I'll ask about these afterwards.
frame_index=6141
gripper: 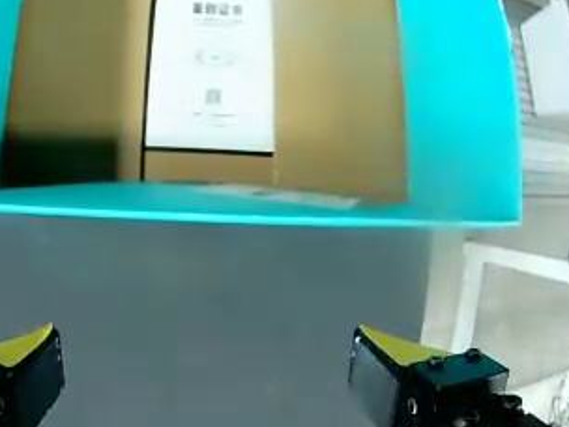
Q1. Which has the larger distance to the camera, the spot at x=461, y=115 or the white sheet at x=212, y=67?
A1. The white sheet at x=212, y=67.

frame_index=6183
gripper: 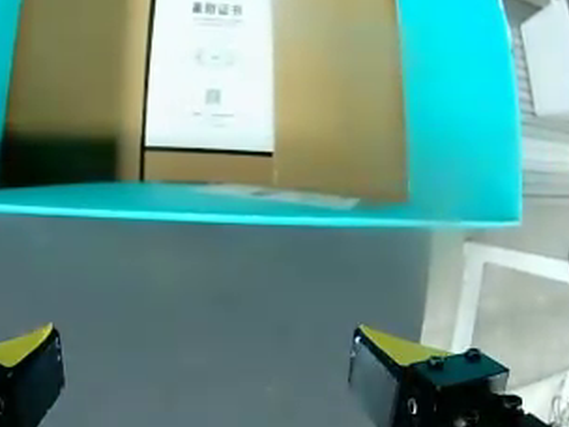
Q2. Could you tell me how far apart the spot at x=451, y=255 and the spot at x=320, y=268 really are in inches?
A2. Just about 40.3 inches.

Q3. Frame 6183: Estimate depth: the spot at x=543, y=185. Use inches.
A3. Around 46.6 inches.

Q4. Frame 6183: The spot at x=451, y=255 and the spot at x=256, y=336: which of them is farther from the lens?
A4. I'd go with the spot at x=451, y=255.

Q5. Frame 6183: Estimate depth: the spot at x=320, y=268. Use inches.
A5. Close to 14.5 inches.

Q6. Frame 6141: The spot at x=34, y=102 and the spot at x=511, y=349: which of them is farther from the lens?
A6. It would be the spot at x=511, y=349.

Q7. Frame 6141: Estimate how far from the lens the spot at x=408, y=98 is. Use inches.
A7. Looks like 14.3 inches.

